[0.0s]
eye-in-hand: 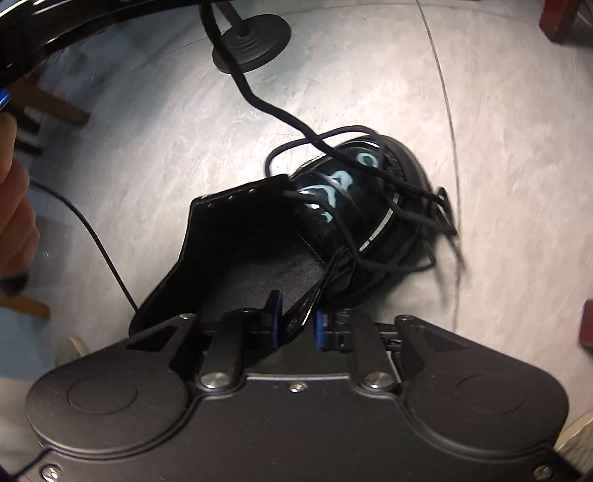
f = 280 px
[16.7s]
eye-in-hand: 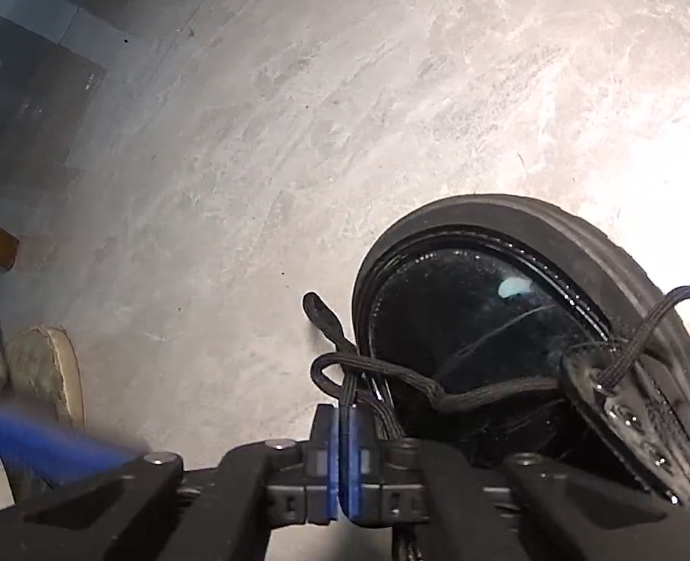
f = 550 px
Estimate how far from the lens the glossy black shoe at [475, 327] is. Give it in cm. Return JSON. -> {"answer_cm": 15}
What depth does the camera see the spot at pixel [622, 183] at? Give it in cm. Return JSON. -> {"answer_cm": 20}
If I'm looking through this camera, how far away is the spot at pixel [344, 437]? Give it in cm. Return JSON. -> {"answer_cm": 11}
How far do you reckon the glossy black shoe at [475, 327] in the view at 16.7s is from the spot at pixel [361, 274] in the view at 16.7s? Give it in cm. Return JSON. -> {"answer_cm": 5}
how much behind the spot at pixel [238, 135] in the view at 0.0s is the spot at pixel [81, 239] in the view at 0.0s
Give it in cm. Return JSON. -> {"answer_cm": 8}
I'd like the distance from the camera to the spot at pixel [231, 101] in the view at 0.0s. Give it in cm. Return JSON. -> {"answer_cm": 30}
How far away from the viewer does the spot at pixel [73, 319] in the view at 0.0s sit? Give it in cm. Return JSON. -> {"answer_cm": 35}
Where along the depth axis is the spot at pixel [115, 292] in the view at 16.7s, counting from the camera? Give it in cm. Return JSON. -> {"answer_cm": 36}
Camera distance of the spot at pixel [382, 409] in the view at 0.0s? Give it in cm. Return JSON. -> {"answer_cm": 5}
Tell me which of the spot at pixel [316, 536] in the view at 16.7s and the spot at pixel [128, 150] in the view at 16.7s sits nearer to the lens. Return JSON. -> {"answer": "spot at pixel [316, 536] in the view at 16.7s"}
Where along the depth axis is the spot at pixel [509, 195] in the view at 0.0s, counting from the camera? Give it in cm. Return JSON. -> {"answer_cm": 19}
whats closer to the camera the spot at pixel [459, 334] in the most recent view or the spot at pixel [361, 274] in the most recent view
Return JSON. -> {"answer": "spot at pixel [459, 334] in the most recent view"}
